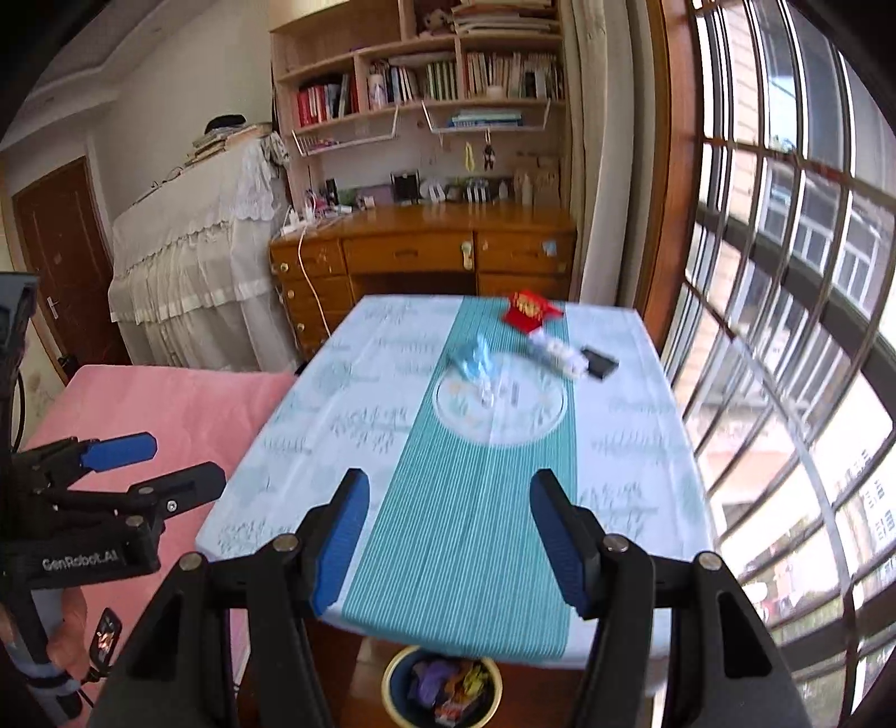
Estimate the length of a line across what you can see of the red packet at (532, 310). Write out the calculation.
Actual size ≈ 7.9 cm
Opposite edges: (520, 331), (541, 296)
Size in the image = sqrt((541 - 520)^2 + (331 - 296)^2) = 41 px
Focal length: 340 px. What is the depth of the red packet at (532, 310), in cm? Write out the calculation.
Distance = focal length * actual size / size in the image = 340 * 7.9 / 41 = 65.5 cm
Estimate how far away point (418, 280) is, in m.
1.232
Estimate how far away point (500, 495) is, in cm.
38.4
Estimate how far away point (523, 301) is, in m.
0.637
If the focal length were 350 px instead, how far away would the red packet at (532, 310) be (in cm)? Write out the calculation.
Distance = focal length * actual size / size in the image = 350 * 7.9 / 41 = 67.4 cm
